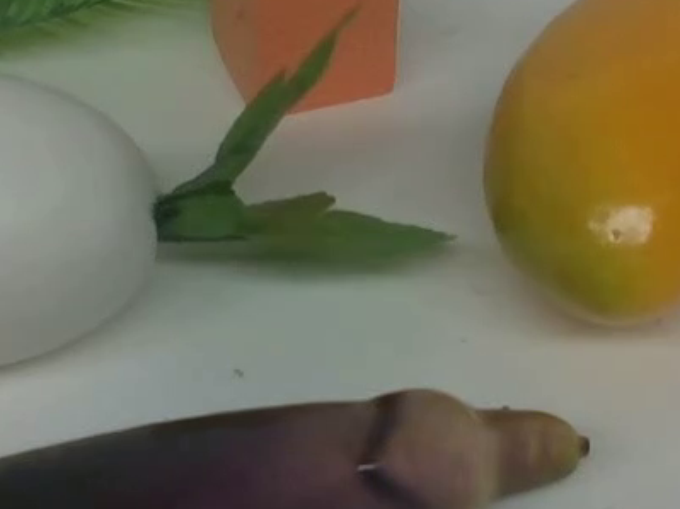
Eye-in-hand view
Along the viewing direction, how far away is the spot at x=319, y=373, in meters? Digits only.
0.29
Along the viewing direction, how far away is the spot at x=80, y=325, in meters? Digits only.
0.29
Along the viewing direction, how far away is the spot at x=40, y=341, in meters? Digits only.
0.28
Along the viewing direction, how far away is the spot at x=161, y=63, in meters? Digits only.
0.37
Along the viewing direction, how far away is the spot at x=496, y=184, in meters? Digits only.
0.28
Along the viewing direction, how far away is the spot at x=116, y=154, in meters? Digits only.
0.29
